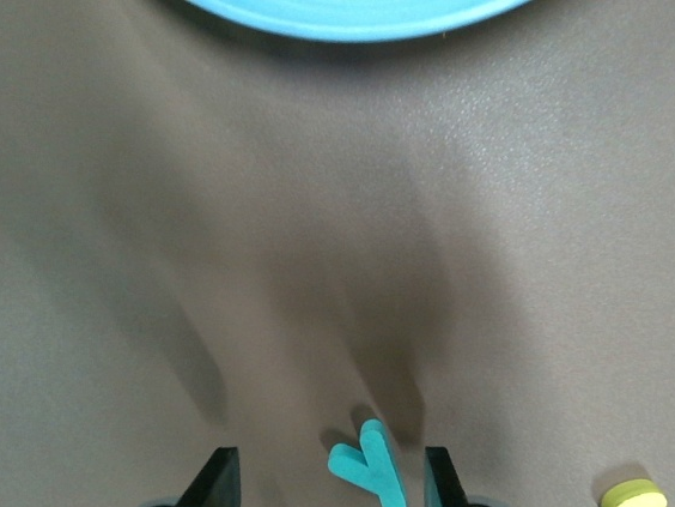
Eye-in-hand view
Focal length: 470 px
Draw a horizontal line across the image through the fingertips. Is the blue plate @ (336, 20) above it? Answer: yes
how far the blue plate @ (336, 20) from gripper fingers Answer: 0.139 m
